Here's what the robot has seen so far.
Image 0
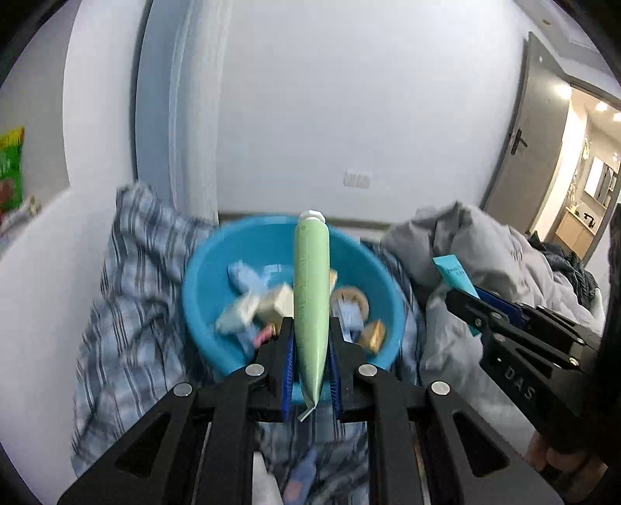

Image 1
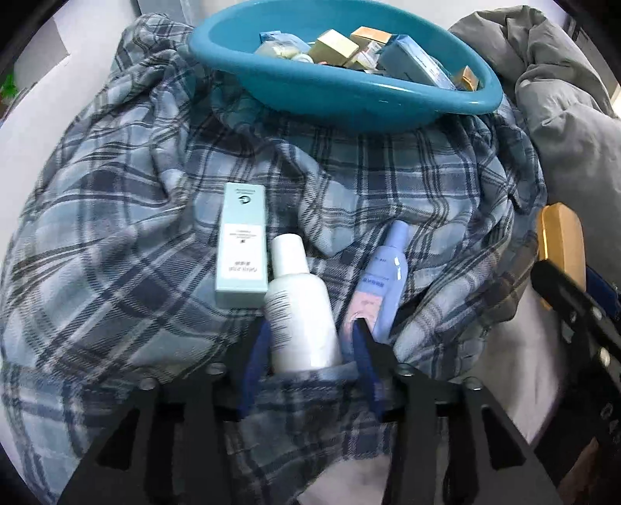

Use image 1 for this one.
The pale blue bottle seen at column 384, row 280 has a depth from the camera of 5.7 in.
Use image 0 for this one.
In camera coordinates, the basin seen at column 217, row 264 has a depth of 15.0 in.
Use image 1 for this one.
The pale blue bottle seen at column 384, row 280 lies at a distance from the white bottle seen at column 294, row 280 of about 2.3 in.
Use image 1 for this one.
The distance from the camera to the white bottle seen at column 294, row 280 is 5.0 in.
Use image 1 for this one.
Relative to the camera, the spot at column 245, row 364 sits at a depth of 3.1 in.
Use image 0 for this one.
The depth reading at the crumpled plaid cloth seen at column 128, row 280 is 12.1 in.
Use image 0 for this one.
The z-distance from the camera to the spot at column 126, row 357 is 8.7 in.
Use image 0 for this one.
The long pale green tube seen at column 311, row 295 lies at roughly 4.3 in from the camera.
